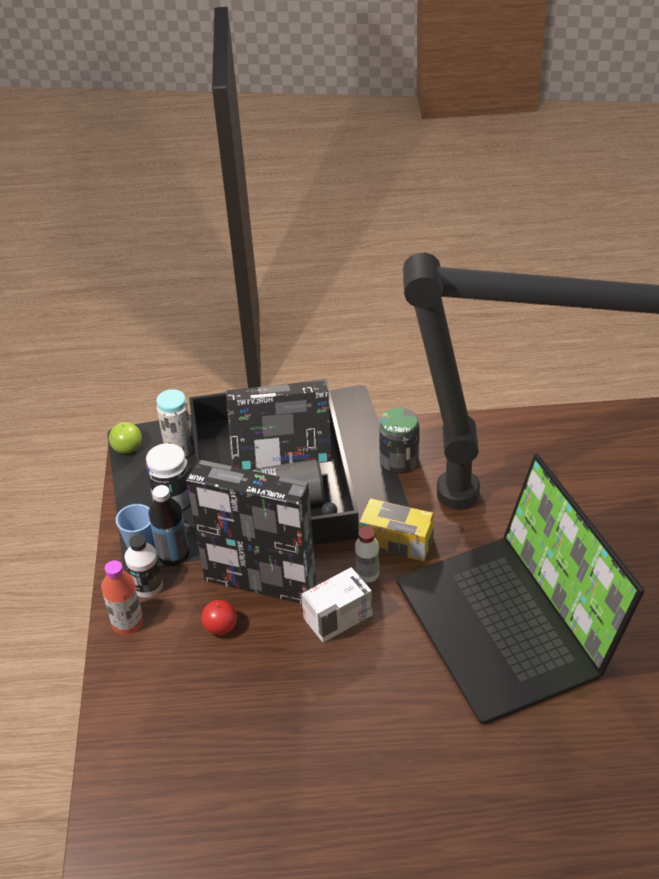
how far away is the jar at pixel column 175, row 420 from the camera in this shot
Roughly 2.51 metres
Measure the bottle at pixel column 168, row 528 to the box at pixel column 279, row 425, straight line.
Roughly 0.31 metres
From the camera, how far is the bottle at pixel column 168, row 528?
Roughly 2.30 metres
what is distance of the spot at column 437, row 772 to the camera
Roughly 2.03 metres
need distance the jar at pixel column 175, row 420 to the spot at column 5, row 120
Roughly 3.14 metres
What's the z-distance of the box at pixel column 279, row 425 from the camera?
Roughly 2.44 metres
